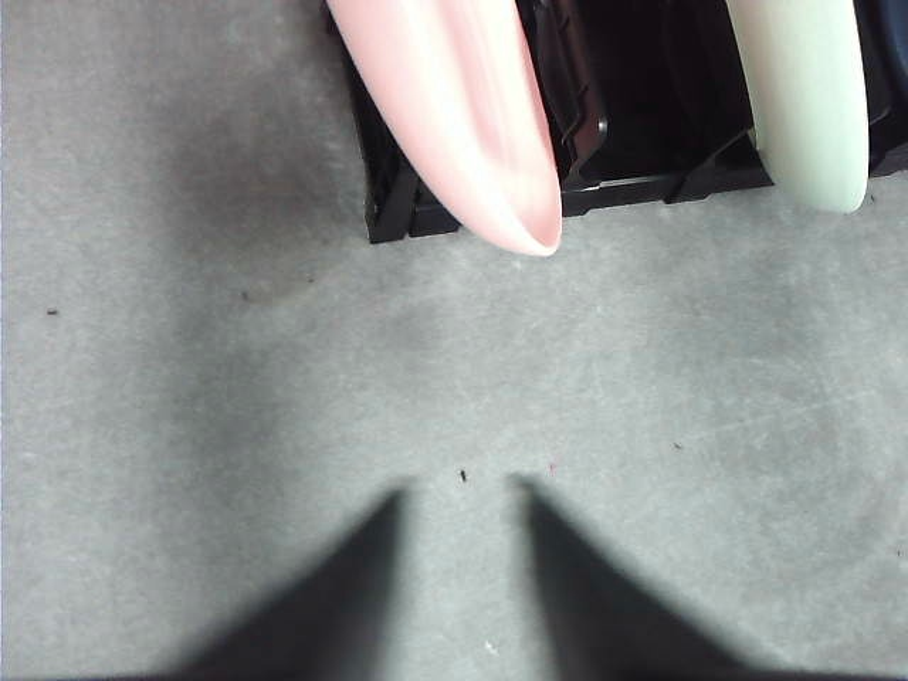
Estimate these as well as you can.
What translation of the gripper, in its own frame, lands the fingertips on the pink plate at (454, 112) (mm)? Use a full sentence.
Along the gripper's own axes, the pink plate at (454, 112) is offset from the fingertips by 4 mm left, 68 mm up and 66 mm forward.
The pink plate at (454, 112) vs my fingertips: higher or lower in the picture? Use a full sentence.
The pink plate at (454, 112) is higher in the picture.
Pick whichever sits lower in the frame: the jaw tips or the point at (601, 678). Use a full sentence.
In the frame, the point at (601, 678) appears lower than the jaw tips.
